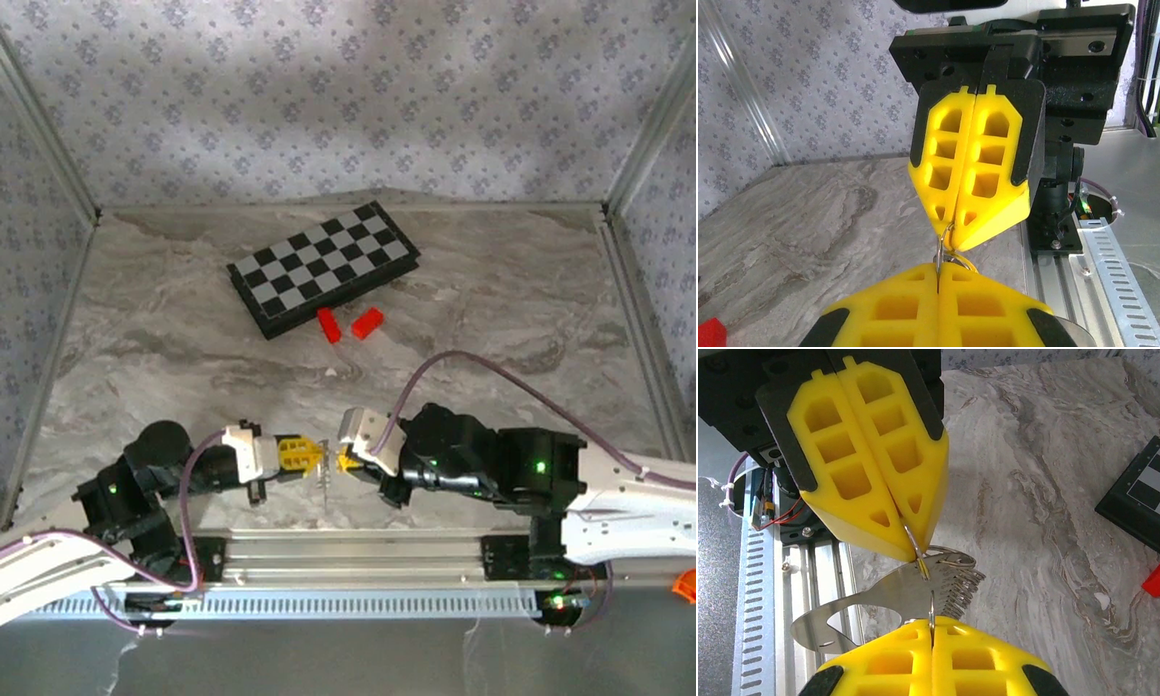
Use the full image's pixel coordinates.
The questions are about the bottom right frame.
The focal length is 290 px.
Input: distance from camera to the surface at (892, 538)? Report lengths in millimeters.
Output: about 90mm
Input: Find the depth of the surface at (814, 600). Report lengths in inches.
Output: about 13.1in
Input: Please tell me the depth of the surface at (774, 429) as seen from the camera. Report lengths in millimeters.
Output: about 88mm
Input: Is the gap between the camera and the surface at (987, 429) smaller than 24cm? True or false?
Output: false
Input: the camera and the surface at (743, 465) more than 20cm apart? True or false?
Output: true
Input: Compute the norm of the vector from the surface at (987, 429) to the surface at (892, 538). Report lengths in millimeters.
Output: about 476mm
